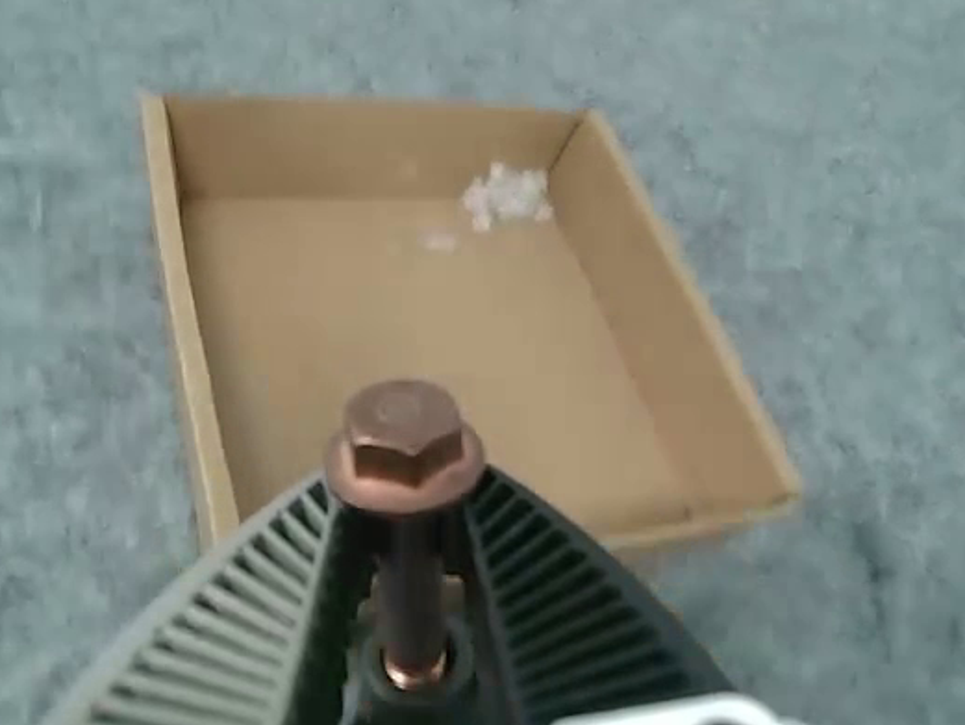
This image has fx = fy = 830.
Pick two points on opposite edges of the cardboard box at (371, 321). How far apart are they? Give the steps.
Physical size ≈ 15.6 cm
Edge pixels: (171, 320), (717, 325)
Apparent size = √((717 - 171)² + (325 - 320)²) = 546 px
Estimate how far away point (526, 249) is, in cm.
30.2
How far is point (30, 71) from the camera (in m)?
0.29
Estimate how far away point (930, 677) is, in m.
0.25
